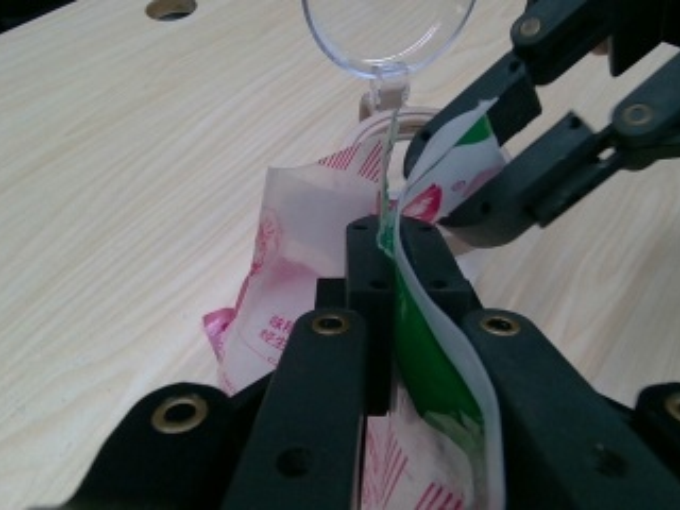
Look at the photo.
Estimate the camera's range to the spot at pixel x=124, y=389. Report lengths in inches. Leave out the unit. 9.5
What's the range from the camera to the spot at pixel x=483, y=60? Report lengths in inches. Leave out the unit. 15.8
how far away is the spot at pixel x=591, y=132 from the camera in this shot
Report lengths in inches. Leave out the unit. 4.4
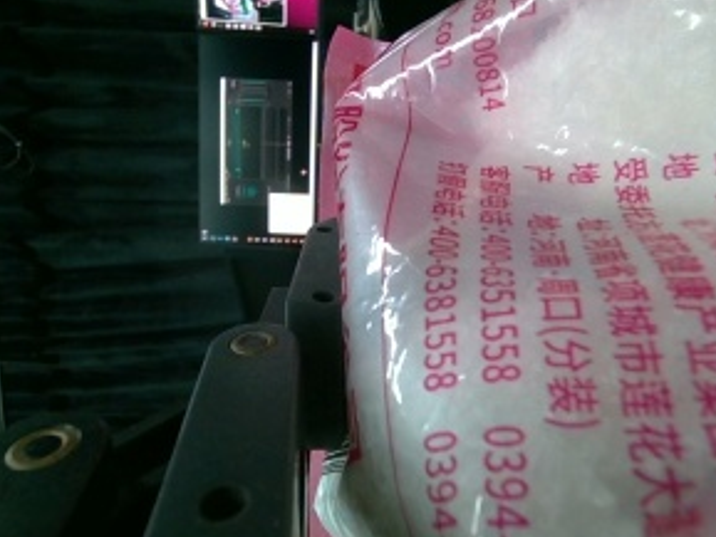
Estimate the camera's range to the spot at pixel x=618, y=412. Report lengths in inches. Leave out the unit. 2.5
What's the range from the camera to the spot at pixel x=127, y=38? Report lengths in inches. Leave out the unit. 77.6
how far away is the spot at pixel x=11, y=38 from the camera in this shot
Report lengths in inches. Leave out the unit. 77.2
